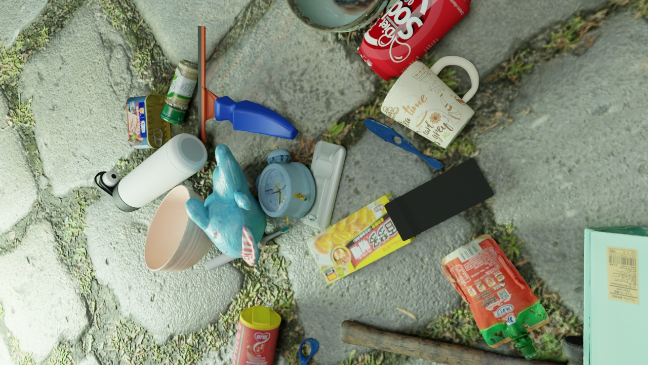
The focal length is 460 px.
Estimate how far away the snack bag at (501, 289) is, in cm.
58.3
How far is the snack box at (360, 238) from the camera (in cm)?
68.6
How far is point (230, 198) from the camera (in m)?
0.653
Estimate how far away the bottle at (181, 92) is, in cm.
81.3
